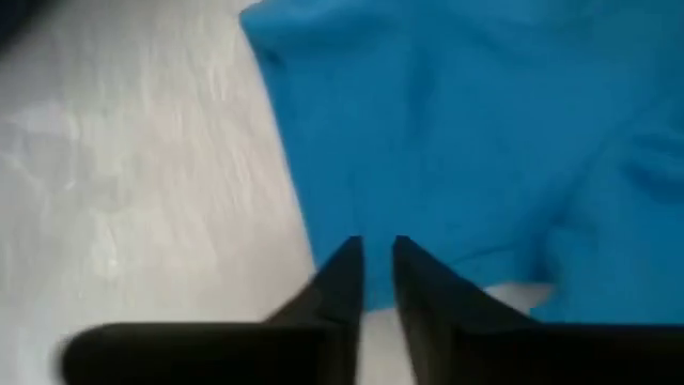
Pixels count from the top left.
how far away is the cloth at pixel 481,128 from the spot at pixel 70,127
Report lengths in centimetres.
22.8
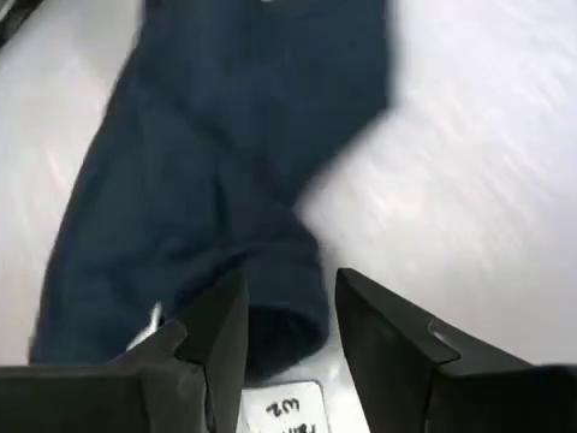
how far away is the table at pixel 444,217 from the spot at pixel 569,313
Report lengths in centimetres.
6.4
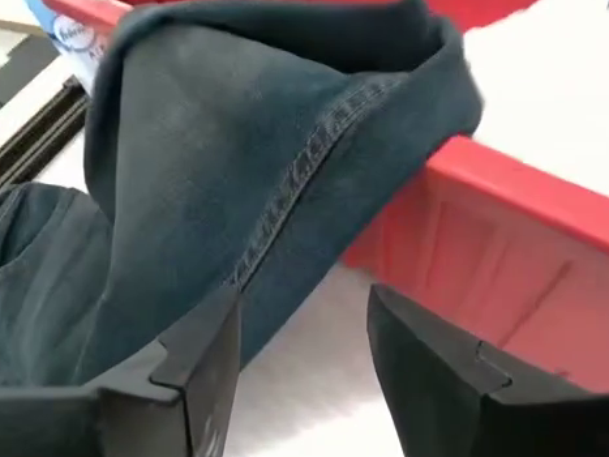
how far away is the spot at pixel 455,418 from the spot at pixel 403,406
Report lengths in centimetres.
2.0
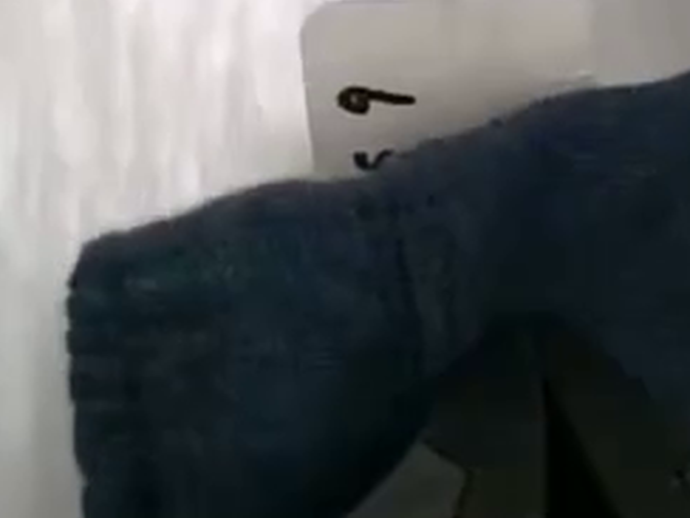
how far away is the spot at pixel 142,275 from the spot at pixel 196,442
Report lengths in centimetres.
1.9
